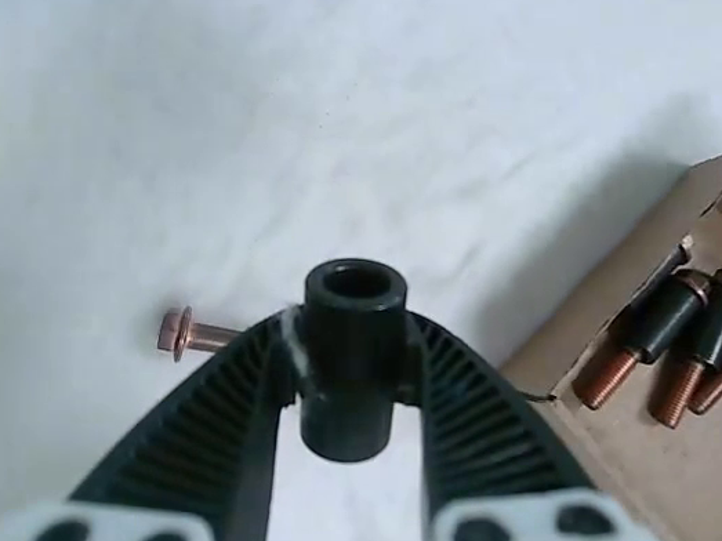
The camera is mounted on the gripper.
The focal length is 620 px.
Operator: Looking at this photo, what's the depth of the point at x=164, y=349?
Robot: ~23.4 centimeters.
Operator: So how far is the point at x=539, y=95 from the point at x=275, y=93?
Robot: ~12.1 centimeters.
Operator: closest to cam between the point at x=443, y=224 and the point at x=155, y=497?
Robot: The point at x=155, y=497.
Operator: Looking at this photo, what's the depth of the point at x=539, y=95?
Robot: ~28.4 centimeters.
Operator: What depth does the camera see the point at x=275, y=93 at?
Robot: ~25.9 centimeters.
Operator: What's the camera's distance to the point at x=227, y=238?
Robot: ~24.9 centimeters.
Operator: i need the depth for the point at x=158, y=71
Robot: ~25.0 centimeters.
